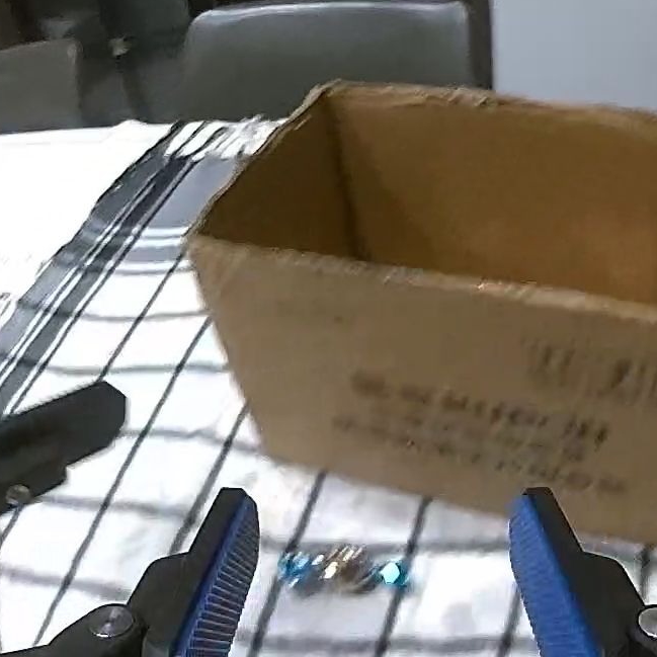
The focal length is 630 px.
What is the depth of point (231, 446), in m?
0.347
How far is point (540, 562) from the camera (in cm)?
10.4
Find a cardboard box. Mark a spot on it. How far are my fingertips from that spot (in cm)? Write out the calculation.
Where the fingertips would meet: pixel (389, 505), depth ≈ 12.9 cm
Cardboard box: pixel (467, 297), depth ≈ 19.6 cm
Forward = object depth − fingertip depth = 19.6 − 12.9 = 6.7 cm
Right of the fingertips ≈ 2.5 cm
Down from the fingertips ≈ -4.8 cm
Total distance = √(forward² + right² + down²) = √(6.7² + 2.5² + (-4.8)²) = 8.6 cm
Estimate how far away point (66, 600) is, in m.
0.282
